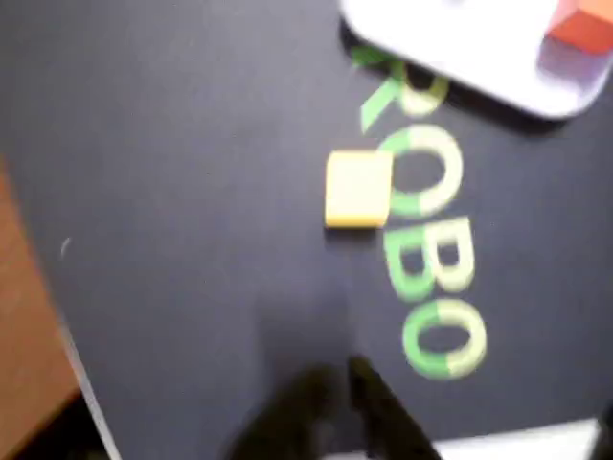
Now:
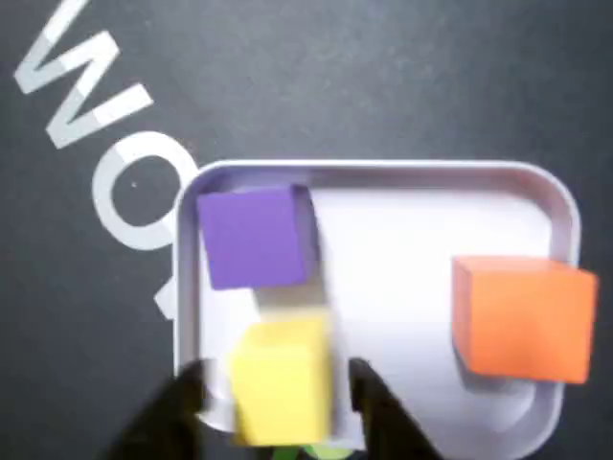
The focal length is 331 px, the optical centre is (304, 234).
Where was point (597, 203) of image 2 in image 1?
out of view
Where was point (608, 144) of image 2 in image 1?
out of view
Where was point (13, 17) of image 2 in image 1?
out of view
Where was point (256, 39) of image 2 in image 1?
out of view
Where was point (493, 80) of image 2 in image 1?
out of view
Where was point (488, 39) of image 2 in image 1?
out of view
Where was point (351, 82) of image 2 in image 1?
out of view
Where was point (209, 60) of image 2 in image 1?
out of view
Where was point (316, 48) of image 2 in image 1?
out of view
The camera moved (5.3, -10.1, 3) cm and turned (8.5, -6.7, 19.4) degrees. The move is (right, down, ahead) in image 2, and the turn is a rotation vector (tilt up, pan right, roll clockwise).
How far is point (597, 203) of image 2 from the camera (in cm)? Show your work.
Same point in image 1: out of view, so can't triangulate
Depth ≈ 11.4 cm
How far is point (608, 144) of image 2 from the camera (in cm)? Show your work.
Same point in image 1: out of view, so can't triangulate
Depth ≈ 11.3 cm
